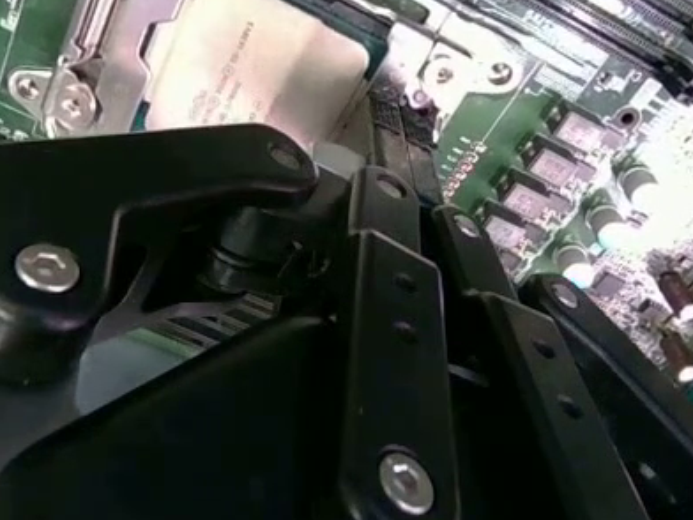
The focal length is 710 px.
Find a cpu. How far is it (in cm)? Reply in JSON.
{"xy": [248, 66], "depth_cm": 15.1}
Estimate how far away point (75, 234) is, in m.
0.077
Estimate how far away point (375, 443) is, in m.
0.065
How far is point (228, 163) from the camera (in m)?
0.103
